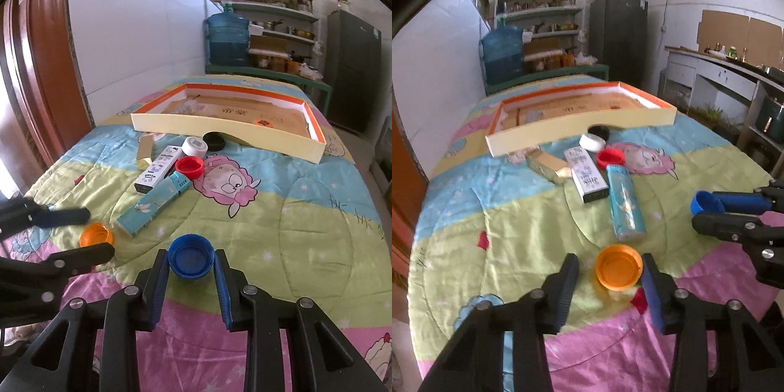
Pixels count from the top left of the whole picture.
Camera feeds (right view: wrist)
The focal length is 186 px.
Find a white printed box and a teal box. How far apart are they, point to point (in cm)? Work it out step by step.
White printed box: at (588, 174), depth ≈ 17.0 cm
Teal box: at (626, 205), depth ≈ 14.6 cm
Difference in the image plane ≈ 4.4 cm
Depth difference = 17.0 − 14.6 = 2.4 cm
Straight-line distance = √(difference in the image plane² + depth difference²) = √(4.4² + 2.4²) = 5.0 cm
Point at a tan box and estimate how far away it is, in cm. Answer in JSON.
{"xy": [547, 166], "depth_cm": 16.7}
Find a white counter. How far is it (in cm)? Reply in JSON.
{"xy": [717, 72], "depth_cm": 82.4}
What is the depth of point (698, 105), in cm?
121.1
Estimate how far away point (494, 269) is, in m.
0.113
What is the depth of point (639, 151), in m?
0.220
